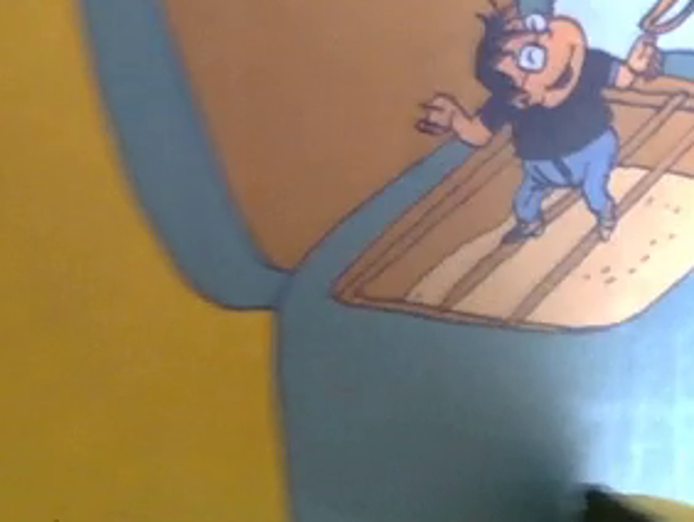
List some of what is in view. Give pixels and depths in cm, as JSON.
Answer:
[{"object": "cartoon cover", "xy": [139, 208], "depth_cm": 7.1}]

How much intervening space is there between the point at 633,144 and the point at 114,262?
0.152 ft

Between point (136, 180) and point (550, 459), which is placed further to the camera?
point (550, 459)

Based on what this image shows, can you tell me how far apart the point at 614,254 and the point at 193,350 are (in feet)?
0.128

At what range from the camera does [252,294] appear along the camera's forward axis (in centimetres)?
7.8

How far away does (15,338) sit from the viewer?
0.071 metres

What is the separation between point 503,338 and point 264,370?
0.072ft

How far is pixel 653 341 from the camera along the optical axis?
0.316ft

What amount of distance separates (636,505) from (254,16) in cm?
5.4

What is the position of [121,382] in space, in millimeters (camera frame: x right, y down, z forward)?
(-18, 10, 76)

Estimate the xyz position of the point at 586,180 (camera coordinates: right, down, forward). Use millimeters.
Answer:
(20, -7, 88)

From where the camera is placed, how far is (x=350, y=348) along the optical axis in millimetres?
83

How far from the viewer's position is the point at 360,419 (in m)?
0.086

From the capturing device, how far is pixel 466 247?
0.084m

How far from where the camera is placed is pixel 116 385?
0.248ft

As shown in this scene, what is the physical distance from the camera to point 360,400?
8.5 cm

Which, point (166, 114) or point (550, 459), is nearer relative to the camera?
point (166, 114)
